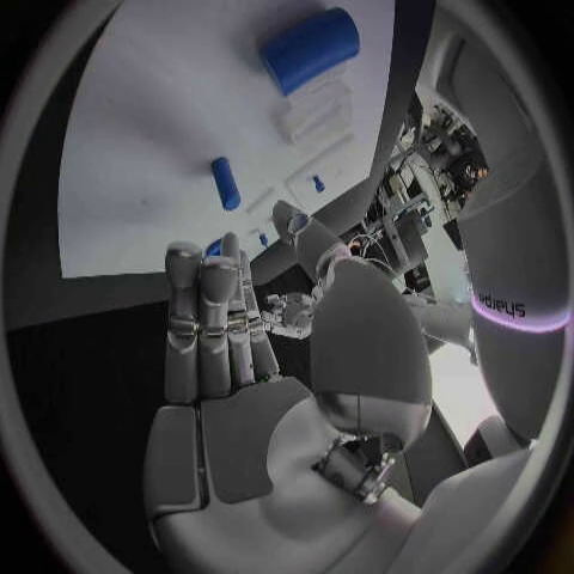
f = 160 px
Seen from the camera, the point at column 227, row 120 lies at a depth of ten centimetres.
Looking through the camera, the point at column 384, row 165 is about twenty-nine centimetres away.
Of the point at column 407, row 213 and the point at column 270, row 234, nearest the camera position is the point at column 270, row 234.
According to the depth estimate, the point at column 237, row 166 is fifteen centimetres from the camera.
